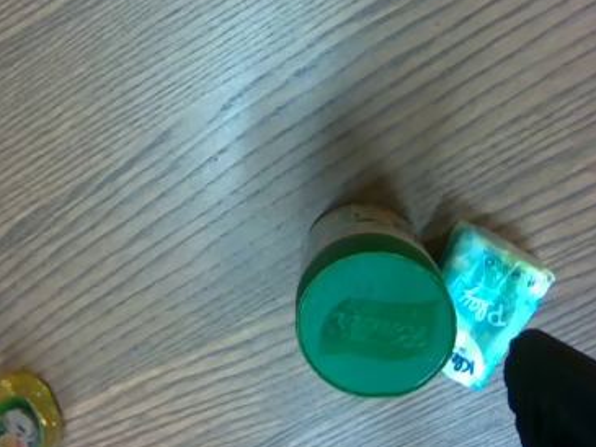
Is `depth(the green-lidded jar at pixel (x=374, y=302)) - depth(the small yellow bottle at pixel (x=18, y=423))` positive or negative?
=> negative
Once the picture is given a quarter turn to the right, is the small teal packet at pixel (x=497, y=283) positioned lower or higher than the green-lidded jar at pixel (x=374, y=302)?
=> lower
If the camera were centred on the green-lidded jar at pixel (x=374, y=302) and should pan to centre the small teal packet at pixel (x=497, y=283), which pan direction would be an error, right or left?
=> left
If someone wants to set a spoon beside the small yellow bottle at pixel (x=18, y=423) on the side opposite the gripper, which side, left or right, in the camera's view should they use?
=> left
